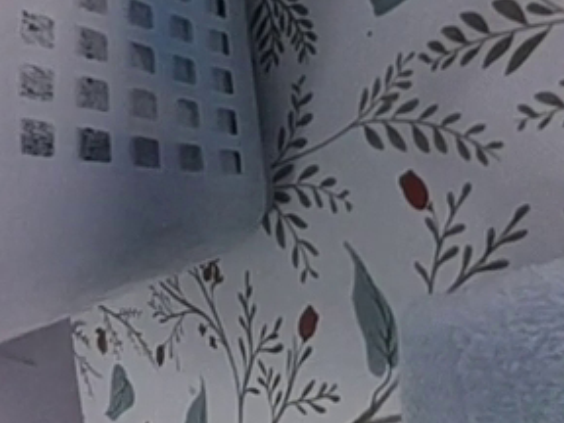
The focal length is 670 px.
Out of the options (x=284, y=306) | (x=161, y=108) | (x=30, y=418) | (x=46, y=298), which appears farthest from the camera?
(x=30, y=418)

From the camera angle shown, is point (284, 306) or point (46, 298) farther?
point (284, 306)

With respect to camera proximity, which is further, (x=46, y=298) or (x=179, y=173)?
(x=179, y=173)

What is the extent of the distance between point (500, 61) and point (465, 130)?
1.6 centimetres

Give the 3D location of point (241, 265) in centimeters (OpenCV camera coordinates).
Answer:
(-1.2, 1.6, 19.8)

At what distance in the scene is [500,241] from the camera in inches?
5.10

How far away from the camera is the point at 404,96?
0.148 meters

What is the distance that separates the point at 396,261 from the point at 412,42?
0.050m

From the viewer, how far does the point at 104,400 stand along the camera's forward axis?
28.1 centimetres

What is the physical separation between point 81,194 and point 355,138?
0.225 ft

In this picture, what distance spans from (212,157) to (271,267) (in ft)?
0.136

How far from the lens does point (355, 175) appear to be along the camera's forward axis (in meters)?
0.161

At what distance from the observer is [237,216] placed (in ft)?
0.552

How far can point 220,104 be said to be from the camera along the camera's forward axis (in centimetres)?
16.6

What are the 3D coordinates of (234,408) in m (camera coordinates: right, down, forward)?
(-0.016, 0.062, 0.204)

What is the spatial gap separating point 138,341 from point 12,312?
14.2cm

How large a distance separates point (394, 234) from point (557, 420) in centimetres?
5.7

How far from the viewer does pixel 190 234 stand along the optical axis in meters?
0.153

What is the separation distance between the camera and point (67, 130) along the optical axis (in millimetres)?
121

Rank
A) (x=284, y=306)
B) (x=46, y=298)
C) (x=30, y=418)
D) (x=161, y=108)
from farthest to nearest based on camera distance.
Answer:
(x=30, y=418) → (x=284, y=306) → (x=161, y=108) → (x=46, y=298)

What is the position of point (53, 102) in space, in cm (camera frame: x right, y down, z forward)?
(-4.3, -1.9, 11.9)

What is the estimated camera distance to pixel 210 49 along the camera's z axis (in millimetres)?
168

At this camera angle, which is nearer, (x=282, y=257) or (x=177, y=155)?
(x=177, y=155)
